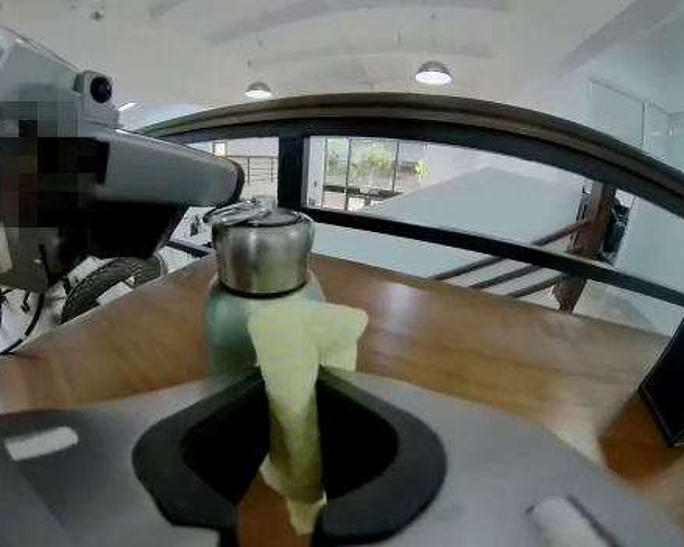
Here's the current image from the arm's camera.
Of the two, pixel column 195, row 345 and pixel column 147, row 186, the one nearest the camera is pixel column 147, row 186.
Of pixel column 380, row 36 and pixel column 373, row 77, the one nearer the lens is pixel column 380, row 36.
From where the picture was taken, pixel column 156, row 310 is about 23 centimetres away.
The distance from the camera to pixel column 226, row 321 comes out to 11 centimetres.
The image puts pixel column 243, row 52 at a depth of 367 centimetres.
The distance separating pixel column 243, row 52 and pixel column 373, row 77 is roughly 328 centimetres.
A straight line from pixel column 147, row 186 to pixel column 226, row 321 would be 8 centimetres long.
